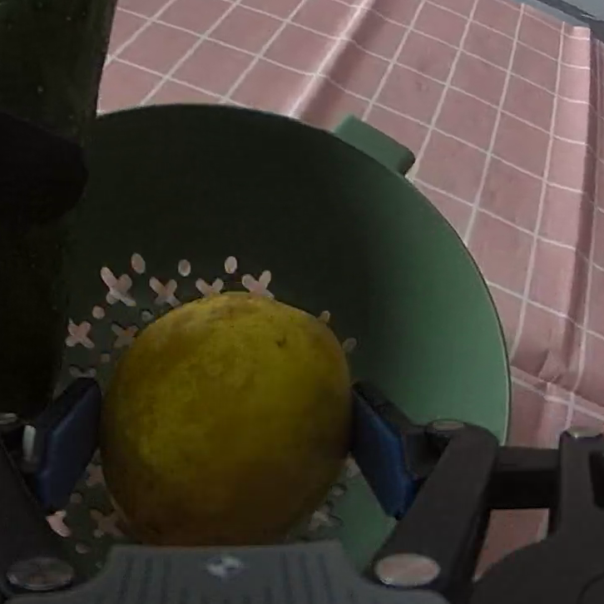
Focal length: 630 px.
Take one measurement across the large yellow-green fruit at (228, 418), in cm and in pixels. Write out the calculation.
Physical size: about 5.0 cm
Edge pixels: (101, 418), (350, 418)
Size in the image = 350 - 101 = 249 px
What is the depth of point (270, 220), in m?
0.249
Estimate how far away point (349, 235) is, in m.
0.233
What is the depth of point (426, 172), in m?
0.328
